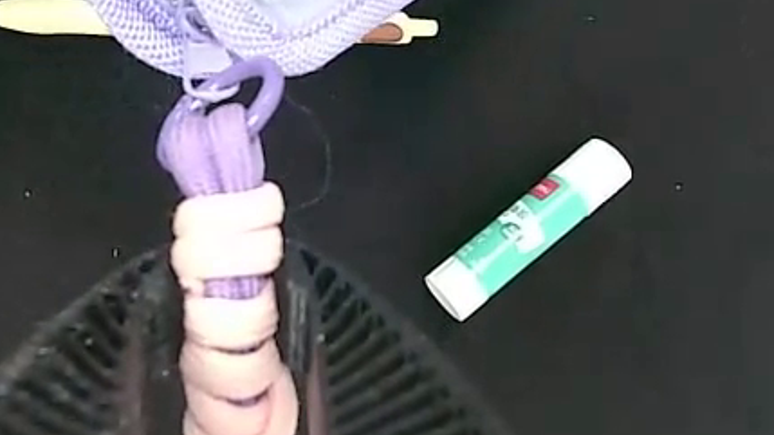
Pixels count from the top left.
Prompt: For a two-finger grasp, how wide is the green-and-white glue stick seen at (x=529, y=228)?
Response: 2.1 cm.

Prompt: Which of the green-and-white glue stick seen at (x=529, y=228) or the cream pen seen at (x=33, y=15) is the shorter distance from the camera?
Options: the green-and-white glue stick | the cream pen
Response: the cream pen

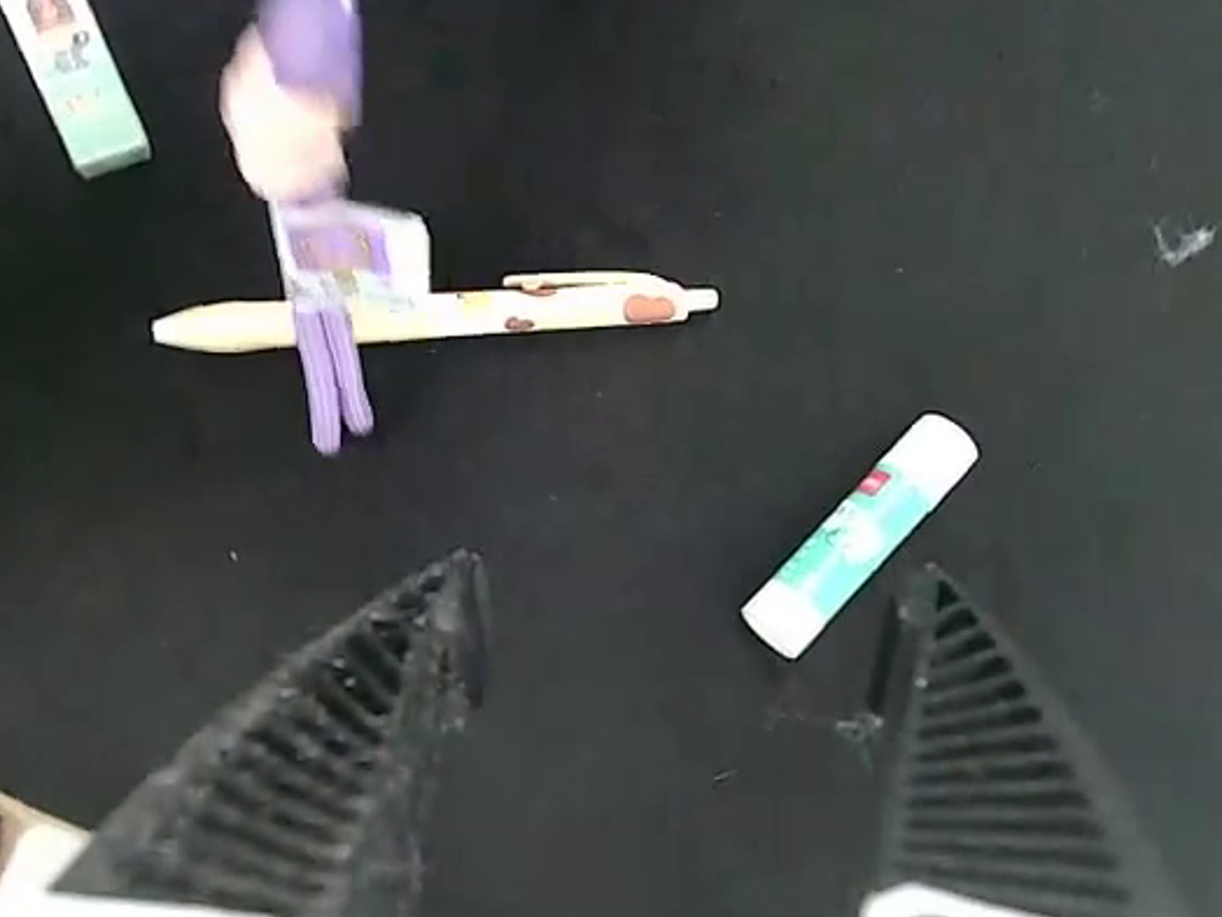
Prompt: For a two-finger grasp, how wide is the glue stick seen at (x=854, y=535)?
Options: 4.0 cm | 2.1 cm
Response: 2.1 cm

